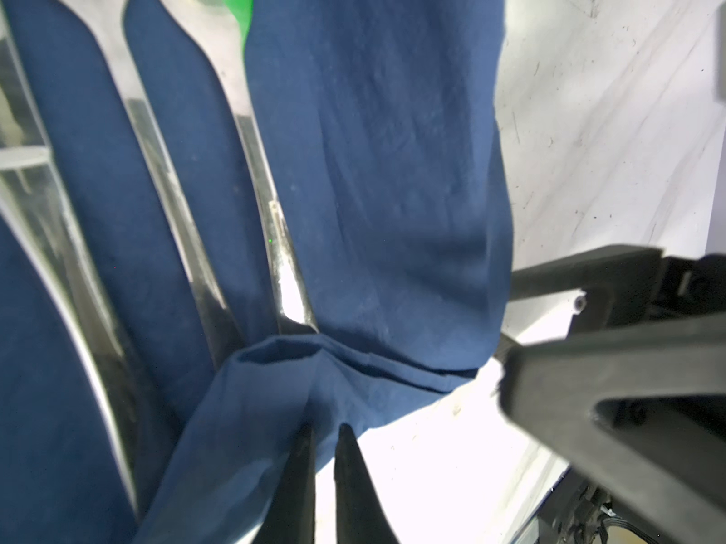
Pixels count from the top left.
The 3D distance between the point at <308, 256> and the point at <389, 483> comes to 10 centimeters.
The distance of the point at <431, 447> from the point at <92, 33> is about 17 centimeters.
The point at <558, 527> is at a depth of 24 centimeters.
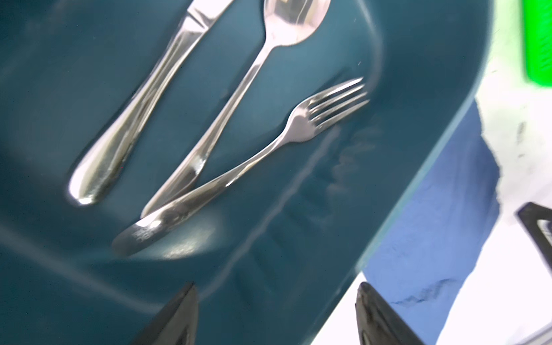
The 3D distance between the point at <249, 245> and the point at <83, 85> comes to 11 centimeters.
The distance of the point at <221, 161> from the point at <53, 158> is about 7 centimeters.
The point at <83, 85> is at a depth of 10 centimeters.
